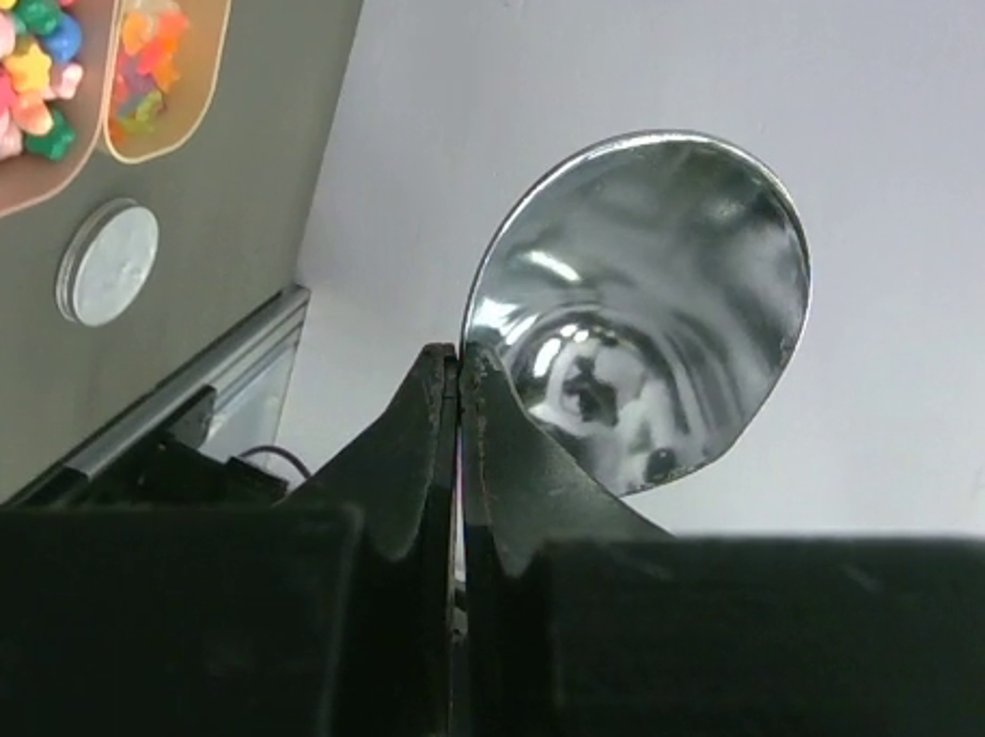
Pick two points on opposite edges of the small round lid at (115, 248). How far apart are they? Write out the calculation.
Actual span ≈ 8.5 cm
Edges: (72, 322), (141, 206)
Span in the image = √((141 - 72)² + (322 - 206)²) = 135 px
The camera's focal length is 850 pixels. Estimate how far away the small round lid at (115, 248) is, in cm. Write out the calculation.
Depth = focal length × actual span / span in the image = 850 × 8.5 / 135 = 53.5 cm
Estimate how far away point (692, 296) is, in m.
0.16
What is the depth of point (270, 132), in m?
0.72
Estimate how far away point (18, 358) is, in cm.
50.4
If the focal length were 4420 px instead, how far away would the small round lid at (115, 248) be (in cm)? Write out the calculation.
Depth = focal length × actual span / span in the image = 4420 × 8.5 / 135 = 278.3 cm
